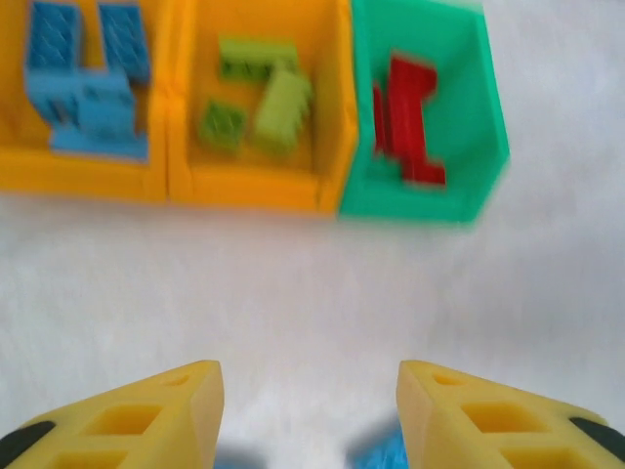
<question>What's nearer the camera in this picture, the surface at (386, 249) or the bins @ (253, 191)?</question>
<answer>That would be the bins @ (253, 191).</answer>
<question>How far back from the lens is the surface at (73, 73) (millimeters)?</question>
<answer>That's 263 millimeters.</answer>
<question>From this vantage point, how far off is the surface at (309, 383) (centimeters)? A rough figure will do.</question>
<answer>Estimated at 28 centimeters.</answer>
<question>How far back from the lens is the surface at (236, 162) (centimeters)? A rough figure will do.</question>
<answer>It's about 31 centimeters away.</answer>
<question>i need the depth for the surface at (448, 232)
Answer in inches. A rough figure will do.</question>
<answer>I'd say 14 inches.</answer>
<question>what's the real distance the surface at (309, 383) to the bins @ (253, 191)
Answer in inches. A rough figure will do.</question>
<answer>It comes to 6 inches.</answer>
